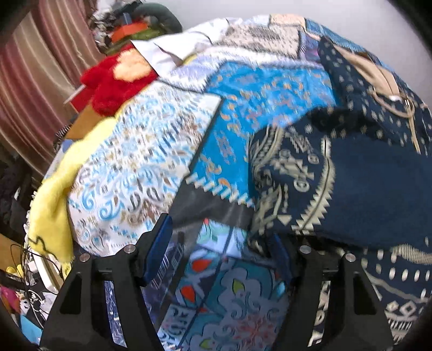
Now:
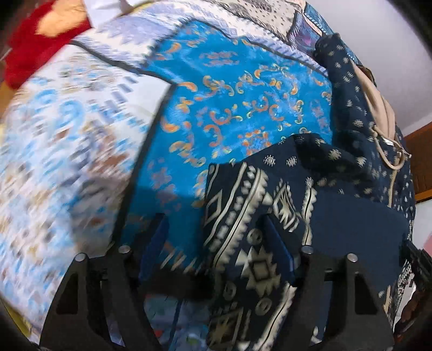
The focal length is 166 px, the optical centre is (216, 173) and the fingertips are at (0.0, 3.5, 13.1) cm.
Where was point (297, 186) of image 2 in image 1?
[315, 141]
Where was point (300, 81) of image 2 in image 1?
[304, 80]
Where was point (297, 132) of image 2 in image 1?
[309, 111]
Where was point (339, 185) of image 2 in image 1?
[352, 135]
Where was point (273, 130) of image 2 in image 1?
[291, 114]
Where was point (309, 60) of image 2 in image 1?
[308, 64]
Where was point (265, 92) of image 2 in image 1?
[281, 93]
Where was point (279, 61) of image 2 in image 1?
[286, 72]
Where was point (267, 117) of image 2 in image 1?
[286, 106]
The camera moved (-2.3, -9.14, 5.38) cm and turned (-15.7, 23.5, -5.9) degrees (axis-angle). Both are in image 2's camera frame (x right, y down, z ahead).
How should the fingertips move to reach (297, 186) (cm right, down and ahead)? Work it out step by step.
In image 1: (315, 141)
Lens distortion: significant, but it mostly cancels in the depth
Without the rotation = (315, 141) rotated by (15.7, -23.5, 5.9) degrees = (246, 105)
Disparity in y = 105 - 186 = -81 px
Pixels from centre = 105 - 173 = -68 px
Depth = (focal length * move down - pixels from centre * move ahead) / disparity = (166 * (-9.14) - (-68) * 5.38) / (-81) = (-1517.24 - (-365.84)) / (-81) = -1151.4 / (-81) = 14.2 cm
Right of the camera ≈ 7.5 cm
Down from the camera ≈ 1.2 cm
From the fingertips = (right, down, depth) - fingertips = (7.5, 1.2, 14.2) - (0.0, 3.5, 13.1) = (7.5, -2.3, 1.1) cm
If I closed now, would that point be between the fingertips? no
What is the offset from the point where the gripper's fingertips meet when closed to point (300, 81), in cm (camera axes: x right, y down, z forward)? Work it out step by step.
In image 1: (304, 80)
Lens distortion: too large to triangulate
Depth by eye ≈ 15.3 cm
Right of the camera ≈ 9.8 cm
Down from the camera ≈ -10.8 cm
From the fingertips = (right, down, depth) - fingertips = (9.8, -10.8, 15.3) - (0.0, 3.5, 13.1) = (9.8, -14.3, 2.2) cm
If I closed now, would that point be between the fingertips? no
